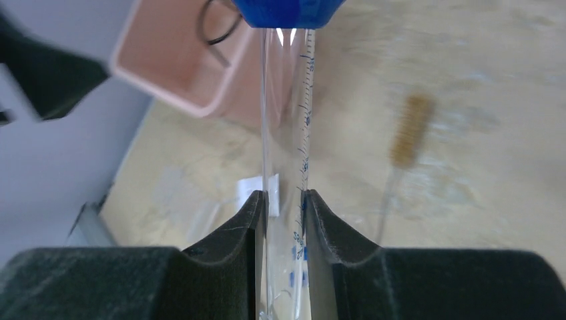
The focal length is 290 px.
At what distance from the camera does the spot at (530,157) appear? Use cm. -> About 29 cm
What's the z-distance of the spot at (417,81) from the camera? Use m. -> About 0.36 m
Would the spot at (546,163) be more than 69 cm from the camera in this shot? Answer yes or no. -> No
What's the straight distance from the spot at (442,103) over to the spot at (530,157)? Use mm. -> About 103 mm
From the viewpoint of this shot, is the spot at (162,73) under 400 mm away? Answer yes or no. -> No
